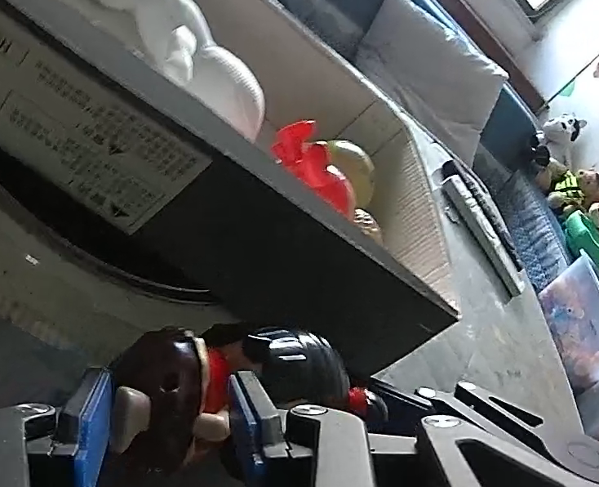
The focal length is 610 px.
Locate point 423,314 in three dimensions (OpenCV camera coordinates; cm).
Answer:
(5.7, 3.2, 27.2)

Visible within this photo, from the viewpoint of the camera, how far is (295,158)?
291mm

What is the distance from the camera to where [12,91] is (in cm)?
19.3

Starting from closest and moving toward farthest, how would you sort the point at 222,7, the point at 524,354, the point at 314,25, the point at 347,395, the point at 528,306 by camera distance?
1. the point at 347,395
2. the point at 222,7
3. the point at 524,354
4. the point at 528,306
5. the point at 314,25

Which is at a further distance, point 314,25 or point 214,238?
point 314,25

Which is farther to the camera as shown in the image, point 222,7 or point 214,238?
point 222,7

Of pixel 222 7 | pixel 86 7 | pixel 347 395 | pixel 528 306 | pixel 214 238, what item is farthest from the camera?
pixel 528 306

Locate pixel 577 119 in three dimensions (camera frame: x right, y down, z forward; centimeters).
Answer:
(127.0, -53.4, 248.8)

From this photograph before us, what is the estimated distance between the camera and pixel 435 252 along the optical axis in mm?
322

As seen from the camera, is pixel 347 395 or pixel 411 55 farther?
pixel 411 55

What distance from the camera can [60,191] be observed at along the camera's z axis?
23.8 cm

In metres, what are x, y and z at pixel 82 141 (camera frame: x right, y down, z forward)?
(-0.078, -0.037, 0.208)

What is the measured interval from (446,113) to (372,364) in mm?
1928

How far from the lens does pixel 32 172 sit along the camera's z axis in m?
0.23

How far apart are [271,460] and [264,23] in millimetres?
318

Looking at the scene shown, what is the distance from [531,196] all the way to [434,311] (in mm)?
2261

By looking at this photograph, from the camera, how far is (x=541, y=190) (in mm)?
2413

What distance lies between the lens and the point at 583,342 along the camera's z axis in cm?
183.5

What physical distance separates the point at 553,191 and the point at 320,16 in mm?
1196

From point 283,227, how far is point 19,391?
11.4 cm

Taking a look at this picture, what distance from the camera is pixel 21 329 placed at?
7.32 inches

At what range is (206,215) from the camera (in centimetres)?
23.1

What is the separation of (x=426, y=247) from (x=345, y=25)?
5.912ft
